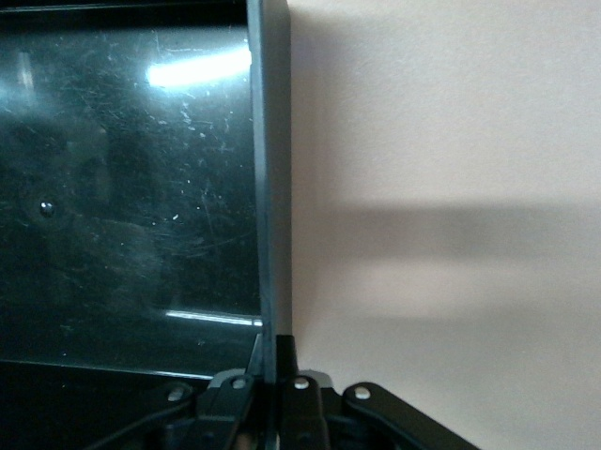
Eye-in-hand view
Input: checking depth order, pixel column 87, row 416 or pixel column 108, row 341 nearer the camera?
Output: pixel column 87, row 416
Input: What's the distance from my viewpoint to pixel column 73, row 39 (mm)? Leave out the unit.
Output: 197
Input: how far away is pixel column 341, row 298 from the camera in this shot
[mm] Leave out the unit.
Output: 208
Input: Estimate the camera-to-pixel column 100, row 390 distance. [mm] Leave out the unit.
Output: 221
